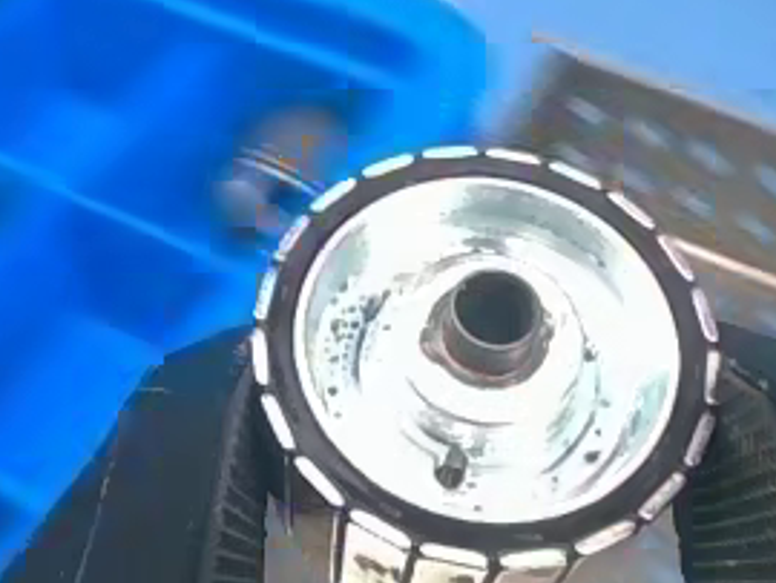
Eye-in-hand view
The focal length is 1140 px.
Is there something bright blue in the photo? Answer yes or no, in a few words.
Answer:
Yes, there is.
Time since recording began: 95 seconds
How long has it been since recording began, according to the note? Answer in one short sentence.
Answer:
It has been 95 seconds since recording began.
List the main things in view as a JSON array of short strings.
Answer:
["round metal part with a segmented rim", "black gripper fingers", "blue plastic-looking surface", "grey panel with pale spots"]
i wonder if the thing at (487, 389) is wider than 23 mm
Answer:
yes
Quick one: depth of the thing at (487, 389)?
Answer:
87 mm
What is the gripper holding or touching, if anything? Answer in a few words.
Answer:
A round metal part
